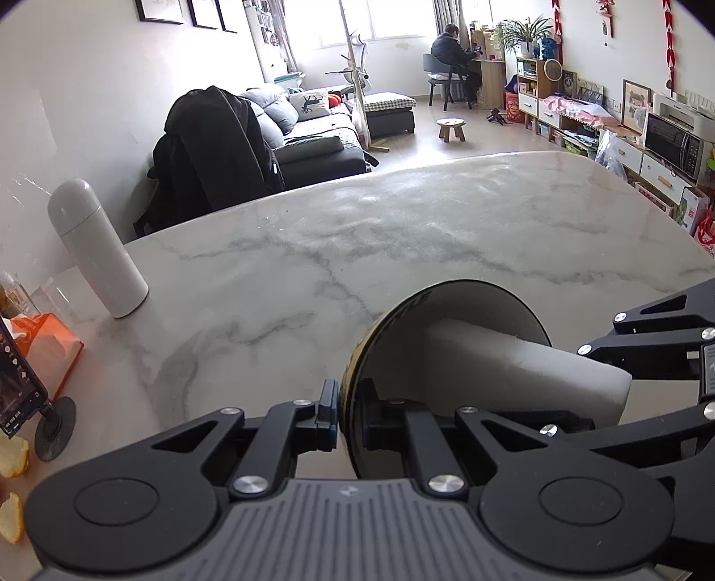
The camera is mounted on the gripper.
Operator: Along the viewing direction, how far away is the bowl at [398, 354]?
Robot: It's 14.7 cm away.
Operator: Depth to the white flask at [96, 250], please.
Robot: 29.5 cm or so.
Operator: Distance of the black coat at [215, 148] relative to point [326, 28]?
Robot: roughly 404.1 cm
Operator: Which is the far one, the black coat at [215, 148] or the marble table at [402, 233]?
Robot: Probably the black coat.
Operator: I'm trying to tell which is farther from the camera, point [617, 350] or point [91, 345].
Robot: My answer is point [91, 345].
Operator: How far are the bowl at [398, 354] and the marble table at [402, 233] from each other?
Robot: I'd say 24.0 cm.
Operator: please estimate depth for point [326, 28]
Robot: The depth is 325.4 cm.
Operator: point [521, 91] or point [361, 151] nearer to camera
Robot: Point [361, 151] is nearer.
